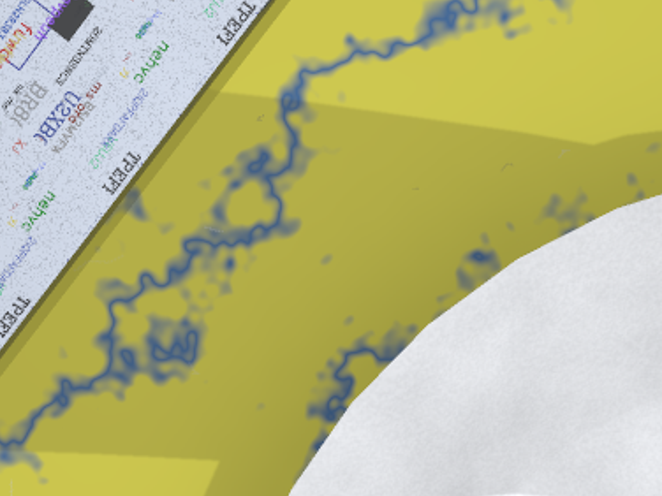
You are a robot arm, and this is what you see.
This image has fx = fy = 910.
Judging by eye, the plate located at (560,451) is 7.5 inches from the camera.
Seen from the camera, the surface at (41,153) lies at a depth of 37.7 inches.
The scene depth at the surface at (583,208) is 7.3 inches.
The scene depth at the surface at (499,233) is 7.3 inches.
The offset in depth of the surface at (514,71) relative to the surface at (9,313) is -31.7 inches.
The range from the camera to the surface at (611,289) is 6.8 inches.
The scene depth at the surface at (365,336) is 7.2 inches.
